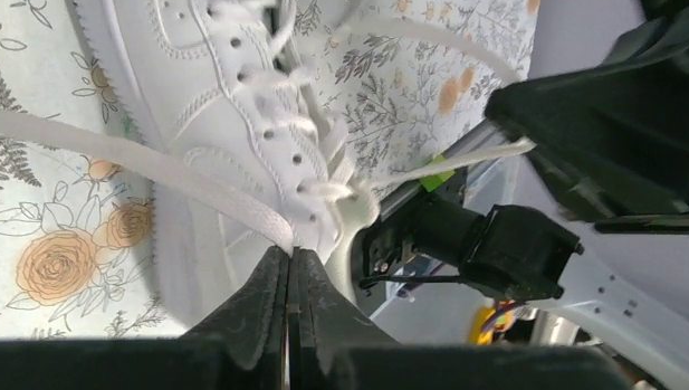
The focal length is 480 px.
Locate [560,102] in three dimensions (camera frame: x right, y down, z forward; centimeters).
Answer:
(8.1, -3.5, 18.8)

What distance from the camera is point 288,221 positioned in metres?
0.20

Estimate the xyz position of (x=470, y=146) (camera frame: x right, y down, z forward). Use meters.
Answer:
(0.152, -0.058, 0.602)

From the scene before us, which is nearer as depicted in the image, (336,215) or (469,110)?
(336,215)

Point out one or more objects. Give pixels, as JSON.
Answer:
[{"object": "flat white lace", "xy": [49, 132]}]

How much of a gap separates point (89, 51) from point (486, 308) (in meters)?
0.83

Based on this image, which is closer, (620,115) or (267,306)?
(267,306)

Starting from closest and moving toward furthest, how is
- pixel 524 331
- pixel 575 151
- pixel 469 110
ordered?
pixel 575 151
pixel 469 110
pixel 524 331

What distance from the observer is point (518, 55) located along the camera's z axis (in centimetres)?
64.2

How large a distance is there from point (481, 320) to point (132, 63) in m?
0.82

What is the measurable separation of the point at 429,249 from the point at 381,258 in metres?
0.06

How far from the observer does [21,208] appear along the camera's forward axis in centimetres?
20.8

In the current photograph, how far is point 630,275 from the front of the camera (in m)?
0.73

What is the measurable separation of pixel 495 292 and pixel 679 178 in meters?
0.27

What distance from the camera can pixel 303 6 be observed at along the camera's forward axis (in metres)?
0.31

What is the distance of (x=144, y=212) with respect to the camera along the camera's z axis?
0.26 m

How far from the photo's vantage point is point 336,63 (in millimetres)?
357

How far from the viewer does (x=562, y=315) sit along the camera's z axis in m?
0.46
